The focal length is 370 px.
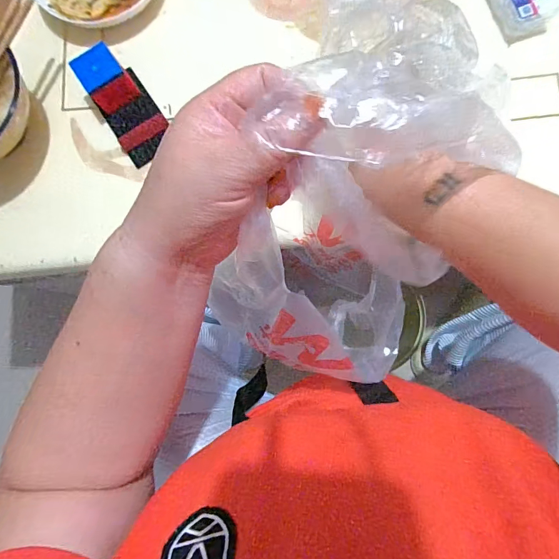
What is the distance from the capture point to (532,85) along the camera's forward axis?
42.3 cm

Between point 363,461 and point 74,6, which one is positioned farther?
point 74,6

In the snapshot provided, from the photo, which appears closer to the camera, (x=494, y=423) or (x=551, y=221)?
(x=551, y=221)

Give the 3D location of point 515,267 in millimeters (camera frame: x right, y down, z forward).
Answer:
(163, -8, 236)

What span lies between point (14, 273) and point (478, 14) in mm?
666

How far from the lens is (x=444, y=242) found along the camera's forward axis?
0.874ft

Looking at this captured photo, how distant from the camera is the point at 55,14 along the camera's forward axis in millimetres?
492

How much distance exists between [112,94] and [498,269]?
45.8 cm

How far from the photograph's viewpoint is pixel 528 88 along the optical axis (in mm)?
424

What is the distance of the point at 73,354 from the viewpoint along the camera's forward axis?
0.792 ft

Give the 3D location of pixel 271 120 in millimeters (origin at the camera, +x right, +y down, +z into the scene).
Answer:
(-3, -79, 185)

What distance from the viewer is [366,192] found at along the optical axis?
0.30m

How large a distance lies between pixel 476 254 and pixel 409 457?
5.82 inches

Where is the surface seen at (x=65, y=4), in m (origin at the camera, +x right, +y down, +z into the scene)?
(-0.259, -0.339, 0.490)

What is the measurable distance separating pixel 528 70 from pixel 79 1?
56.4cm

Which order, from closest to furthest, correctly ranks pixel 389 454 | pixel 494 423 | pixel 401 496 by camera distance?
pixel 401 496 → pixel 389 454 → pixel 494 423

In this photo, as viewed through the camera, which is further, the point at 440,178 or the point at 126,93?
the point at 126,93

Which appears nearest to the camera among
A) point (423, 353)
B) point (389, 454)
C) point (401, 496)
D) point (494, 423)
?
point (401, 496)

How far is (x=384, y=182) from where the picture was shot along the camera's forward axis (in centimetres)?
29.0

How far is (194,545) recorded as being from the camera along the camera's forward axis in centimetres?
22.0

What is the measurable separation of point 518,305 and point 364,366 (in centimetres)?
17.2

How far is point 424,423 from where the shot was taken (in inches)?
10.85
